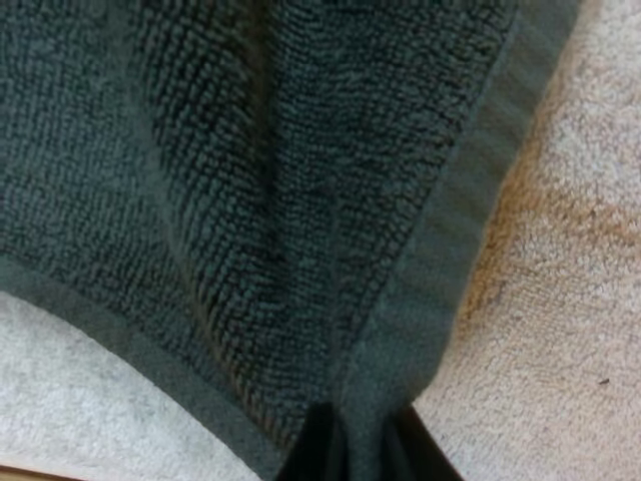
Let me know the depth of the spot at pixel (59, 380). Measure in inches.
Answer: ~7.1 inches.
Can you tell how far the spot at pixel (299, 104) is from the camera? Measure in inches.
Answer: ~5.7 inches.
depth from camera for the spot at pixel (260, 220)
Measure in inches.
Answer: ~5.7 inches.
